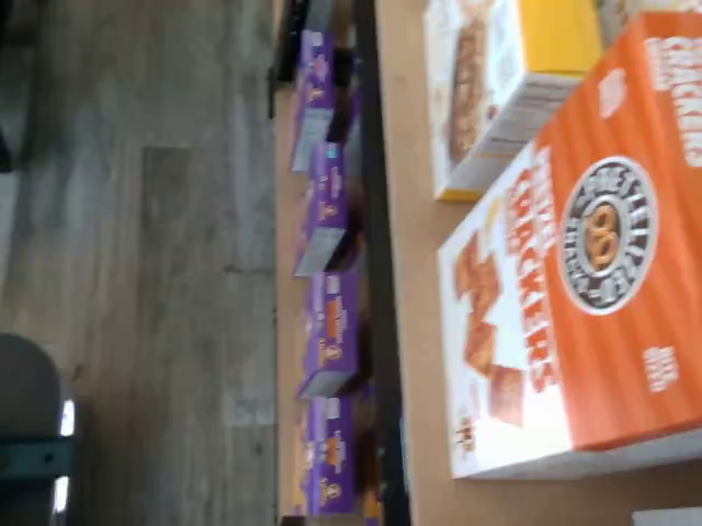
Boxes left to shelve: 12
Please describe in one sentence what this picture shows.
The picture looks down past a shelf holding an orange and white box of crackers and a yellow and white box, with a row of purple boxes on a lower shelf and a wood-look floor to the left.
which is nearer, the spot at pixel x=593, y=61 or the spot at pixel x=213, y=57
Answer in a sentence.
Of the spot at pixel x=593, y=61 and the spot at pixel x=213, y=57, the shallower in depth is the spot at pixel x=593, y=61.
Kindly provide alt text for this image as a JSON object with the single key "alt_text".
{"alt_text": "Downward view of shelves with boxed food, including an orange cracker box and a row of purple boxes, beside a wood-look floor."}
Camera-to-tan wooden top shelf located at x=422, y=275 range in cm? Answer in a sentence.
From the look of it, the tan wooden top shelf located at x=422, y=275 is 40.9 centimetres from the camera.
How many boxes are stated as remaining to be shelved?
12 boxes
